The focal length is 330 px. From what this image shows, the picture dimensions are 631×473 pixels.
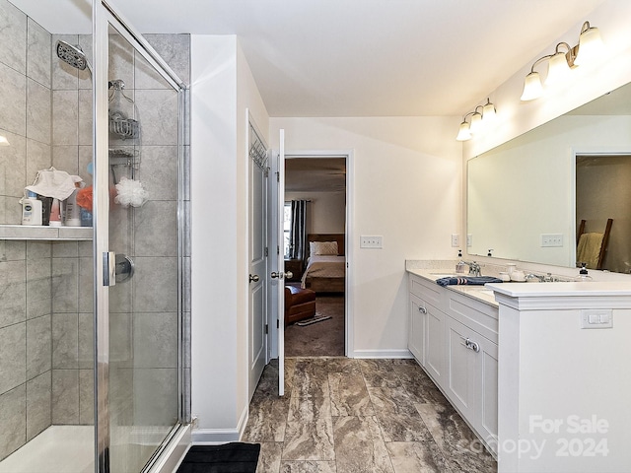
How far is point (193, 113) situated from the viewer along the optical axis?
1893 millimetres

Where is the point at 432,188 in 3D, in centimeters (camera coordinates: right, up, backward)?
(114, 47, -325)

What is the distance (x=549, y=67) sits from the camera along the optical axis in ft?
6.13

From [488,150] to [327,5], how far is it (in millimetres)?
1828

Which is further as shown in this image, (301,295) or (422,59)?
(301,295)

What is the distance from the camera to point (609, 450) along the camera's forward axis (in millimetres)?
1306

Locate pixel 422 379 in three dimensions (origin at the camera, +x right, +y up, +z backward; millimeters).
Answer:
(883, -1184, -2746)

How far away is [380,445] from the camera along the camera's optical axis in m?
1.89

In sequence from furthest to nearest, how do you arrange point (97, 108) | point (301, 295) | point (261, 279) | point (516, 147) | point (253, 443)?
point (301, 295), point (261, 279), point (516, 147), point (253, 443), point (97, 108)

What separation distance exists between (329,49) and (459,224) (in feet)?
6.78

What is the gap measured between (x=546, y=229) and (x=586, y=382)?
1.10 meters

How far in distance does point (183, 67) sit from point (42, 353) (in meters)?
1.73

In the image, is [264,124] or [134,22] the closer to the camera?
[134,22]

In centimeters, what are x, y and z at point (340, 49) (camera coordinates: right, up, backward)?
(16, 116, -207)

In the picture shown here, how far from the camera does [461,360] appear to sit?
206 cm

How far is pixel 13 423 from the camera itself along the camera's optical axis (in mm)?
1649

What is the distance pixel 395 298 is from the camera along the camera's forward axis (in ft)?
10.7

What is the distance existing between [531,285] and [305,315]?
358cm

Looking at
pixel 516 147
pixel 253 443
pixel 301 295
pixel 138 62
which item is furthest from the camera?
pixel 301 295

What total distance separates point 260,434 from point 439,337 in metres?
1.39

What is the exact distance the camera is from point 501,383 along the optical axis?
1.40 m

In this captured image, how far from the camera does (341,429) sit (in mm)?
2047
